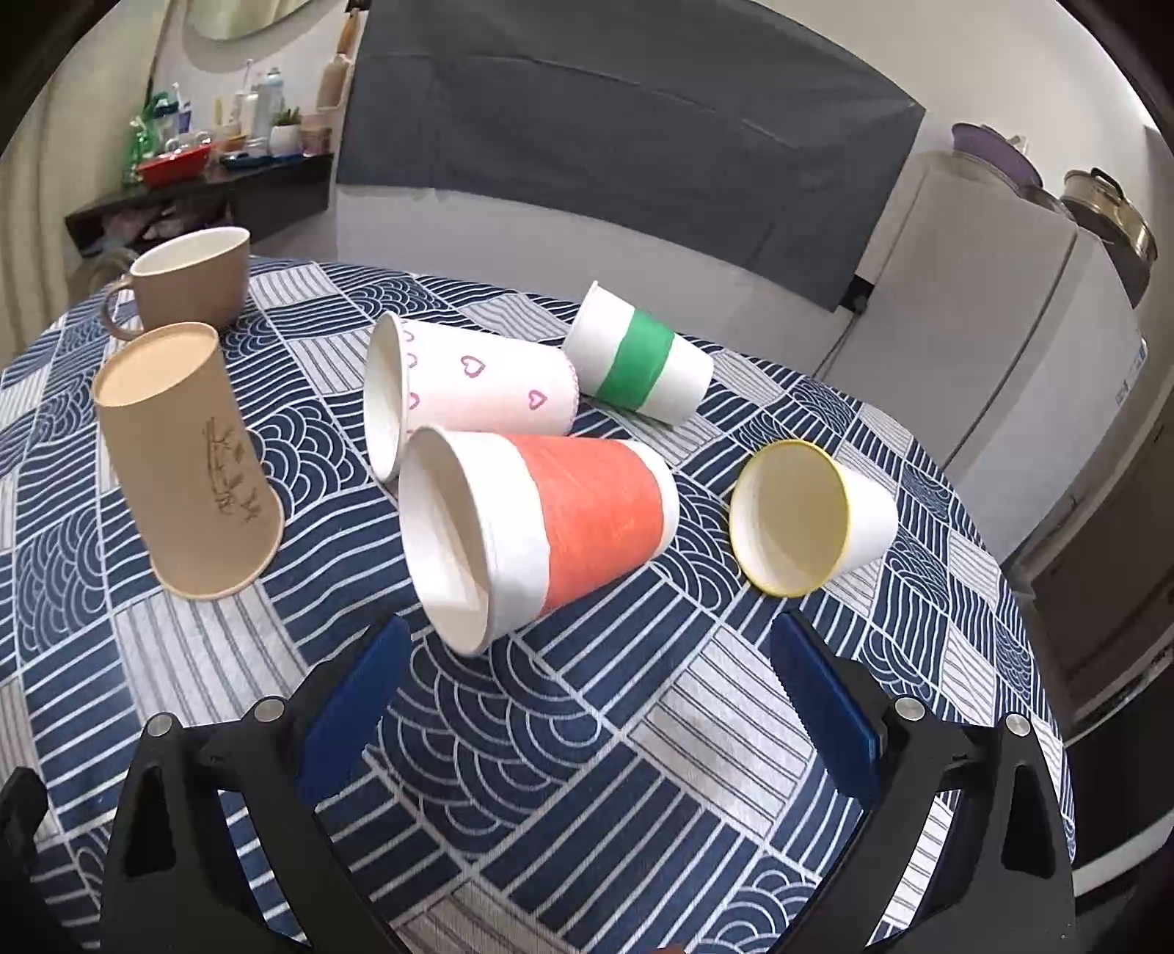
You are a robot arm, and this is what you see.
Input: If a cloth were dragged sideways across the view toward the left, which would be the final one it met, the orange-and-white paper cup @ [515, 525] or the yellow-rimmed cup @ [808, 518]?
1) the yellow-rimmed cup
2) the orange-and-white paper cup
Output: 2)
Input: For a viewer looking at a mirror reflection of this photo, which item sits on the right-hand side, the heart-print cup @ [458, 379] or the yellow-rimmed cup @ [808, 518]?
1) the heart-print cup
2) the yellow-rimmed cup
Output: 1)
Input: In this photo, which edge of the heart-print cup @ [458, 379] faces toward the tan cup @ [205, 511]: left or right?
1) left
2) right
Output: 1)
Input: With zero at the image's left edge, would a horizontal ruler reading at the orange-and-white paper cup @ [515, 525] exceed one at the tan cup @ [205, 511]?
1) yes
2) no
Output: 1)
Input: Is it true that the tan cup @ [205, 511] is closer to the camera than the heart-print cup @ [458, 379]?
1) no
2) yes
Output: 2)
